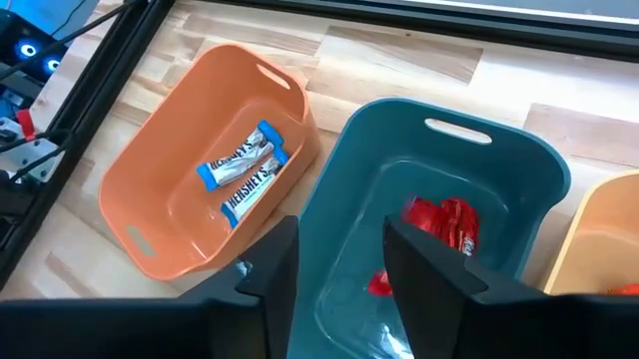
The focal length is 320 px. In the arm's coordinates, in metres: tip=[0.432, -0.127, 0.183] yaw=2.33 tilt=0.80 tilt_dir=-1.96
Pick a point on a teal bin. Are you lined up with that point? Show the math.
Teal bin: pixel (400, 159)
Where the gripper would land if lowered straight down: (416, 271)
Gap right in the picture ≈ -0.004 m
Gap up in the picture ≈ 0.099 m
Picture right, in the arm's axes = (cos(yaw), sin(yaw)) = (cos(2.33), sin(2.33)) = (-0.688, 0.725)
Picture up, in the arm's axes = (-sin(yaw), cos(yaw)) = (-0.725, -0.688)
Move = gap right * picture right + gap up * picture up = -0.004 * (-0.688, 0.725) + 0.099 * (-0.725, -0.688) = (-0.069, -0.071) m
Target = tip + move = (0.432, -0.127) + (-0.069, -0.071) = (0.363, -0.198) m
Distance to move = sqrt((-0.069)^2 + (-0.071)^2) = 0.099 m
Lined up (within 0.02 m)? 0.099 >= 0.02, so no
